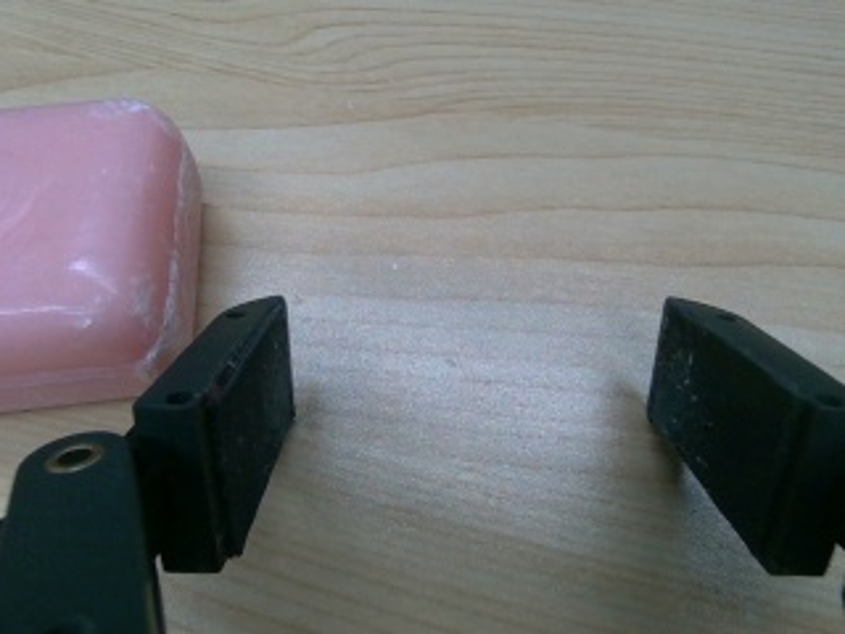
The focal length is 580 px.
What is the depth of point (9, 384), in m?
0.09
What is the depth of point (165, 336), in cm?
9.3
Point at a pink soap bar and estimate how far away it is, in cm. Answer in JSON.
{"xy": [35, 202], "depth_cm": 9.3}
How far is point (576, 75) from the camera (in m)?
0.15
